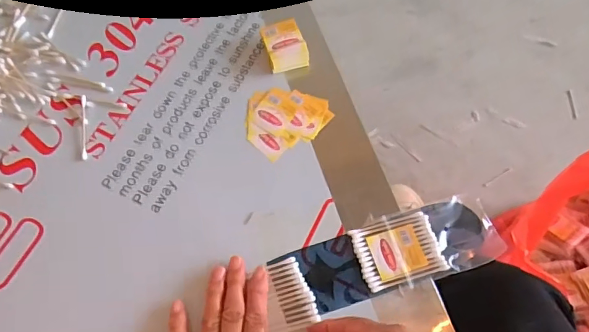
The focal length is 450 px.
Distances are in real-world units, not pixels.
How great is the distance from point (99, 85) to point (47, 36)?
9.6cm

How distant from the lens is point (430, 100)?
3.244 ft

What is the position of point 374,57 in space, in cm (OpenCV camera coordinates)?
(18.5, -25.2, 103.6)

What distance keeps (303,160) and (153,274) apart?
0.568 ft

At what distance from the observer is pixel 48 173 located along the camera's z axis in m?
0.441

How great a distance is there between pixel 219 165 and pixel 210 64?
12.2cm

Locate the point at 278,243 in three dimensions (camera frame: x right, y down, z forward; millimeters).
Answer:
(-14, 71, 408)

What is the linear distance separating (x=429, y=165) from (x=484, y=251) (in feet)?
1.797

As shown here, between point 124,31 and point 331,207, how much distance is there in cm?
31.0

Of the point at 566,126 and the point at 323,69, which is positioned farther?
the point at 566,126

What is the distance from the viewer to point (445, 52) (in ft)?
3.331

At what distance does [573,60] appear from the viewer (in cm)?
101.7

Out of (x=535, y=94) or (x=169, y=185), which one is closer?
(x=169, y=185)

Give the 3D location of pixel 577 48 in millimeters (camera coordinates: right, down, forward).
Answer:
(647, -268, 1020)

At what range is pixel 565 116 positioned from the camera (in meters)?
0.953

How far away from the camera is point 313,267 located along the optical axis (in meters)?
0.398

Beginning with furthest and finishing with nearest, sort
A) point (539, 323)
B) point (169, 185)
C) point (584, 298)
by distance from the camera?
point (584, 298)
point (169, 185)
point (539, 323)

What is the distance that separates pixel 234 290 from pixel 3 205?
0.243 metres

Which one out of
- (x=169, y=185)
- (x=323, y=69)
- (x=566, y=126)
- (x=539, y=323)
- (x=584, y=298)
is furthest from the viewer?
(x=566, y=126)

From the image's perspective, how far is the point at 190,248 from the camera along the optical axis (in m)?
0.407

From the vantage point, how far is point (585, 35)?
101.6 cm

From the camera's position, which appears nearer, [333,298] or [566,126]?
[333,298]

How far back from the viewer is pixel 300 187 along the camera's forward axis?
430mm
